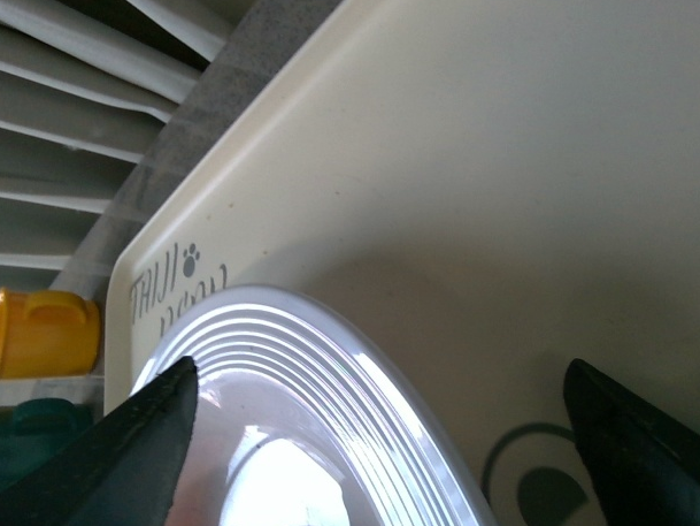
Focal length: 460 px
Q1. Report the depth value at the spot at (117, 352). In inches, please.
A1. 11.9

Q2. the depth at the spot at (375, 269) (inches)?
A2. 5.9

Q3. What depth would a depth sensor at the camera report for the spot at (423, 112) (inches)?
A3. 5.7

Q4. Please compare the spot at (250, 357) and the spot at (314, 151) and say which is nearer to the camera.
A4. spot at (250, 357)

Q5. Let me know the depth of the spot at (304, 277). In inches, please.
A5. 7.0

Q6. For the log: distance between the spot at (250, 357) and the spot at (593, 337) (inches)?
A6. 3.5

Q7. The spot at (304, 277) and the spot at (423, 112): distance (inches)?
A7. 2.9

